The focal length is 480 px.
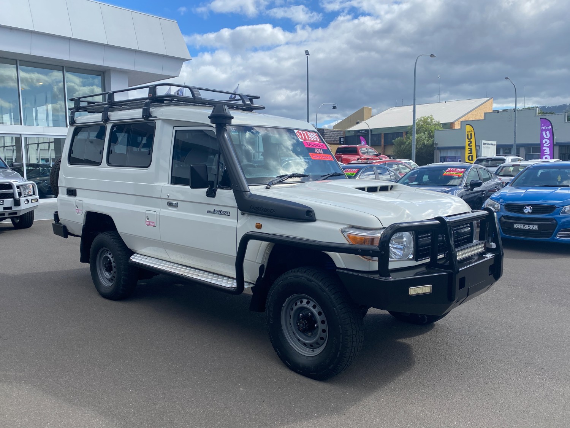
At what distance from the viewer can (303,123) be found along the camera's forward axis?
210 inches

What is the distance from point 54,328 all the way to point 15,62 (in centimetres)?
1642

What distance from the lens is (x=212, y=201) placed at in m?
4.45

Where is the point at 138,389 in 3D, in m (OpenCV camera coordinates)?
(-1.10, 1.32, 3.60)

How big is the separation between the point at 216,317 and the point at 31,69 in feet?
56.1

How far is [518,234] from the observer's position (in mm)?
8891

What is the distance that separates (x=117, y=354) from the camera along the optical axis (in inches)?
168

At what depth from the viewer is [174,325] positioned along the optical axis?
5039 mm

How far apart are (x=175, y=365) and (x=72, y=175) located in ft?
11.3

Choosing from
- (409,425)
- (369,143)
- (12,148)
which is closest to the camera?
(409,425)

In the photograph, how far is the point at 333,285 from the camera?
11.7 feet

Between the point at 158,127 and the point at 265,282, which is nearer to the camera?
the point at 265,282

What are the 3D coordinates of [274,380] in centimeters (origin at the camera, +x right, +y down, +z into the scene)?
(-8, 131, 377)

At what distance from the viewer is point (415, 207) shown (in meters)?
3.82

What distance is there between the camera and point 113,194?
5645mm

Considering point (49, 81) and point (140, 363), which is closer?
point (140, 363)

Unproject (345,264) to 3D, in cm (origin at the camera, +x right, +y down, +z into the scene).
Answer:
(45, 38, 354)

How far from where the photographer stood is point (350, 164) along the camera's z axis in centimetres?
1620

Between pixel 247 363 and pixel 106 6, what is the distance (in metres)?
18.1

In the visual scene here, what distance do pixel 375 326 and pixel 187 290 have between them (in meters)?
2.66

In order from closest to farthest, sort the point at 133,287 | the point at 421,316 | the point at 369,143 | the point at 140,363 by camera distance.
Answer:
the point at 140,363
the point at 421,316
the point at 133,287
the point at 369,143

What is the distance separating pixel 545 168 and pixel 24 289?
32.5ft

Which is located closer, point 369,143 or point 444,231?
point 444,231
